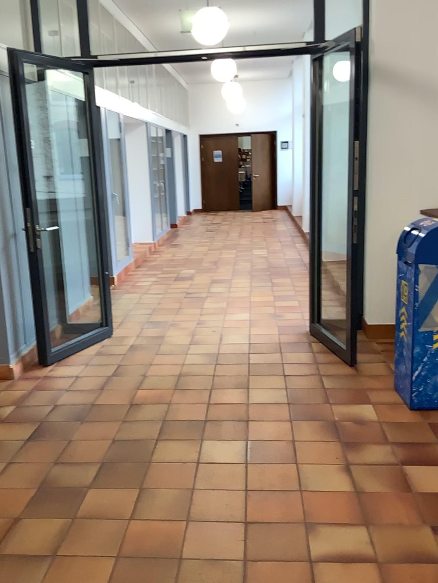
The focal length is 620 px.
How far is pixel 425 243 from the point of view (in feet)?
11.3

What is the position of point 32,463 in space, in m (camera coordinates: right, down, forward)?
(-0.95, 0.88, 3.12)

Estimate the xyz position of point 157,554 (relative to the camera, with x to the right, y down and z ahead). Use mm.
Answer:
(-237, 1019, 2395)

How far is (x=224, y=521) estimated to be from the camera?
8.55ft

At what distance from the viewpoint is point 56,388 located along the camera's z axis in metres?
4.16

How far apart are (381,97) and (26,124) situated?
2.73 meters

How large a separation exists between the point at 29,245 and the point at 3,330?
0.65m

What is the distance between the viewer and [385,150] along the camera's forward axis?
497 centimetres

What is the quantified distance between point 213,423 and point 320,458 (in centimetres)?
70

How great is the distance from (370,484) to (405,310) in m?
1.14

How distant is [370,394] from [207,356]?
1312 millimetres

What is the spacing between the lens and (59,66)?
182 inches

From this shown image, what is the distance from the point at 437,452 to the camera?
10.4 feet

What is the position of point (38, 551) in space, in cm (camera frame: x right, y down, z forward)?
(-71, 102, 242)

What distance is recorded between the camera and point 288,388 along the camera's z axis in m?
4.05

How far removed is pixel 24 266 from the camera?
4543 millimetres

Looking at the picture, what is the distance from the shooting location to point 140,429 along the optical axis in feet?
11.5

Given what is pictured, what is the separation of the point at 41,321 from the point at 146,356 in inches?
33.6
